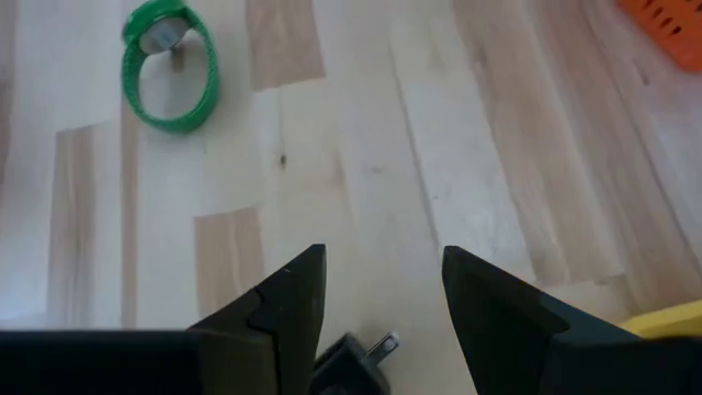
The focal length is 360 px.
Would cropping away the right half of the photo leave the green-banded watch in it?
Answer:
yes
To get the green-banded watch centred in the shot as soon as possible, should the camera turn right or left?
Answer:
left
